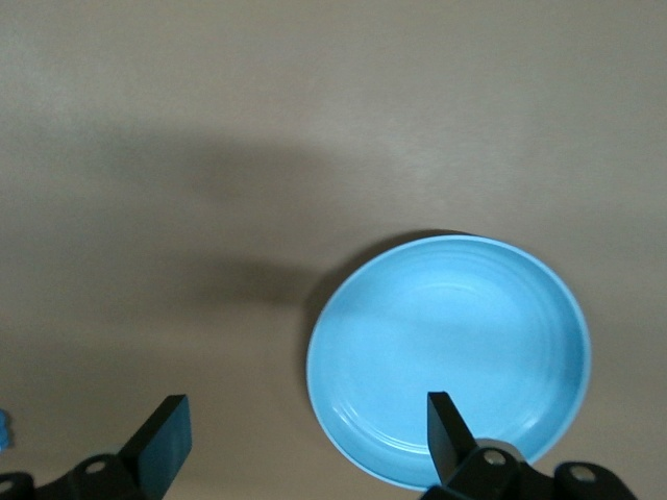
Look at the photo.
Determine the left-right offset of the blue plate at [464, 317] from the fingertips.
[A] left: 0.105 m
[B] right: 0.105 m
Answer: [B]
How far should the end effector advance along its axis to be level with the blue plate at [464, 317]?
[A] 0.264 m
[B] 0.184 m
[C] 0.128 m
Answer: [C]
